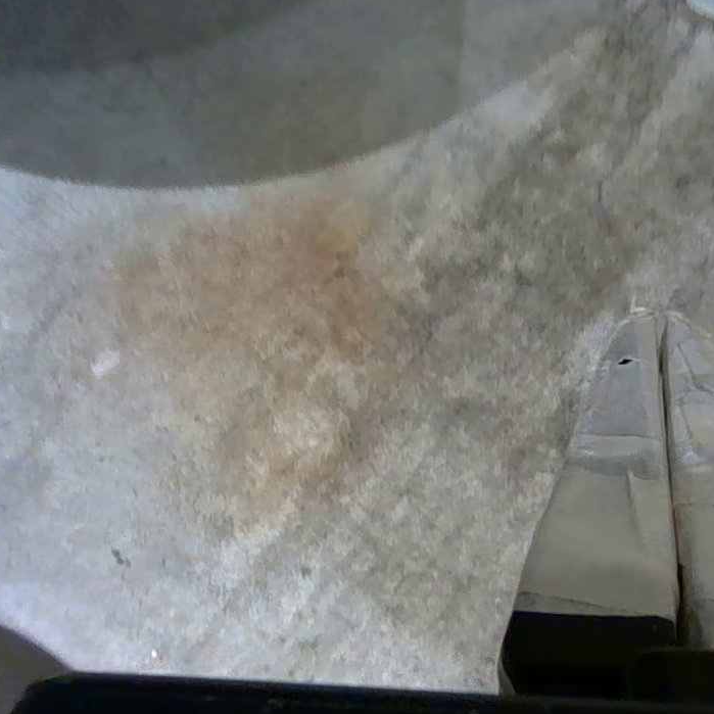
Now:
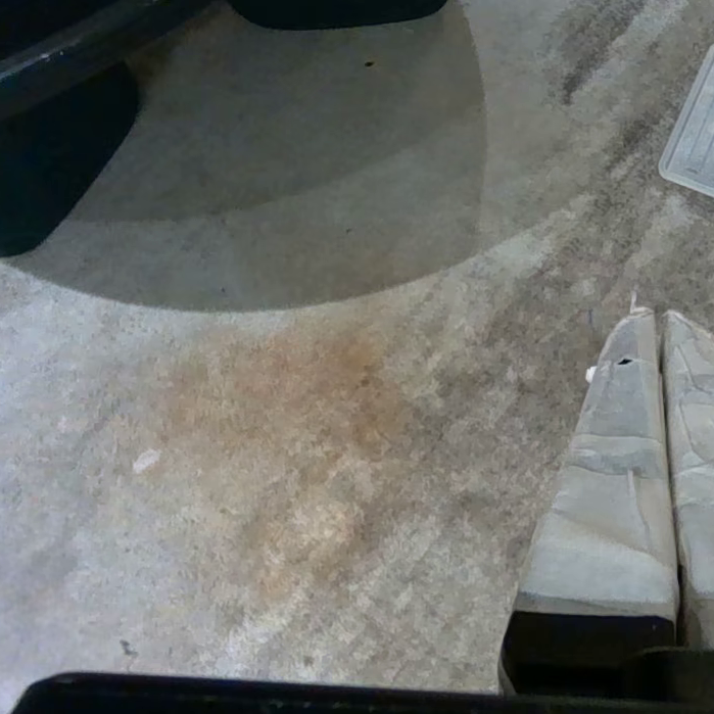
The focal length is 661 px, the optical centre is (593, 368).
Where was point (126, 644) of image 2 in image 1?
[117, 552]
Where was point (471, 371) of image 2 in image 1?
[460, 260]
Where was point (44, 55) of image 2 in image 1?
out of view
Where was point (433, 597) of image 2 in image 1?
[431, 509]
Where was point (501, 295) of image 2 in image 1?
[492, 166]
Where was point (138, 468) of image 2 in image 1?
[98, 372]
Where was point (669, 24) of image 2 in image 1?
out of view
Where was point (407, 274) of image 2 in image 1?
[378, 139]
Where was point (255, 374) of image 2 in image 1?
[213, 264]
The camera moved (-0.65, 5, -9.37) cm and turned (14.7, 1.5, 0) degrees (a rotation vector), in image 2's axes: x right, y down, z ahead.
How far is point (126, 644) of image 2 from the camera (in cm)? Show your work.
In image 1: (117, 552)
Lens distortion: small
Without the rotation = (117, 552) rotated by (-14.7, -1.5, 0) degrees = (32, 760)
Parallax in y = 760 - 644 = 116 px
Pixels from centre = 760 - 368 = 392 px
Depth = (focal length × move down - pixels from centre × move ahead) / parallax = (661 × 5 - 392 × (-9.37)) / 116 = (3305 - (-3673.04)) / 116 = 6978.04 / 116 = 60.2 cm
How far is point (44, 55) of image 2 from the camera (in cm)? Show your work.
In image 1: out of view, so can't triangulate
Depth ≈ 24.7 cm
